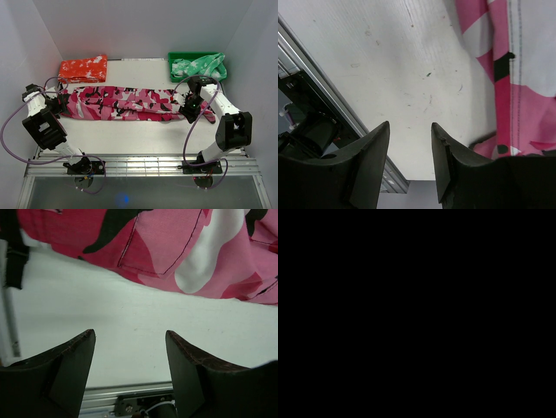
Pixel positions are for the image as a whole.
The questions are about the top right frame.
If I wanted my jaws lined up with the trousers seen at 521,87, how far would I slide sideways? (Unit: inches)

right by 4.0 in

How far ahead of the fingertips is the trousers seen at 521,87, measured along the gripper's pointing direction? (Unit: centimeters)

3.1 cm

